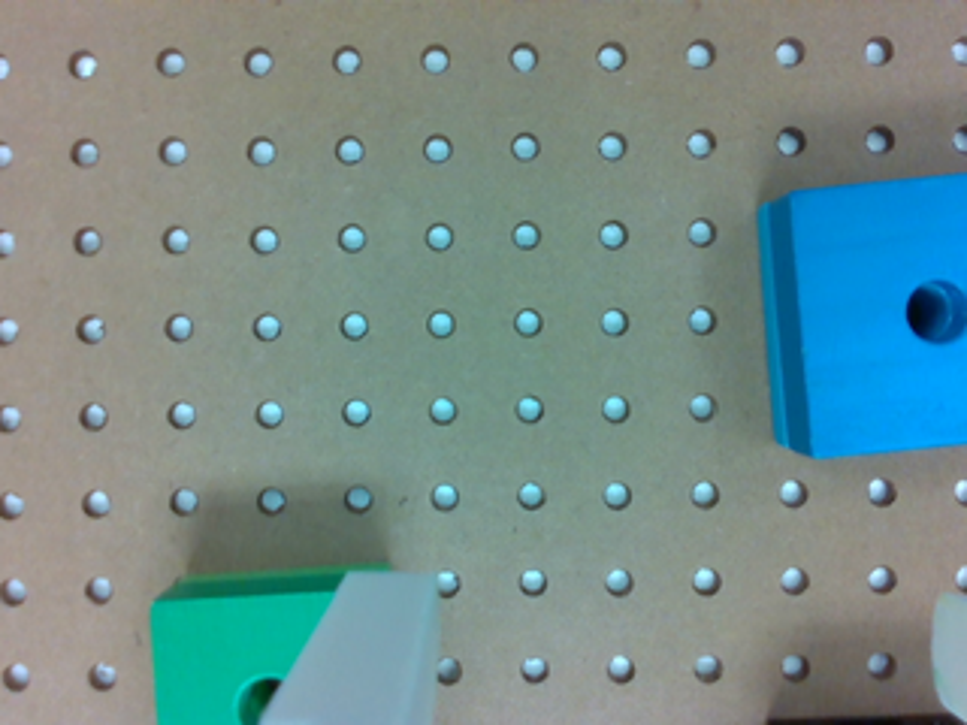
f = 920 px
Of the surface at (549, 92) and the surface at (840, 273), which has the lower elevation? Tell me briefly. The one that's lower is the surface at (549, 92).
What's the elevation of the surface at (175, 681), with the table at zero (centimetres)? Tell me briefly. Relative to the table, the height of the surface at (175, 681) is 2.9 cm.
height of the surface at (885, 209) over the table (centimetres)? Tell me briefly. Measured up from the table, the surface at (885, 209) is at 3.0 cm.
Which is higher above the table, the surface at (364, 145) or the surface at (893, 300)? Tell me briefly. Of the surface at (364, 145) and the surface at (893, 300), the surface at (893, 300) is higher.
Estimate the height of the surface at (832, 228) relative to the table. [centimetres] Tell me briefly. The surface at (832, 228) is 2.9 cm above the table.
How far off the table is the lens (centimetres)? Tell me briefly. The camera is 26.8 cm above the table.
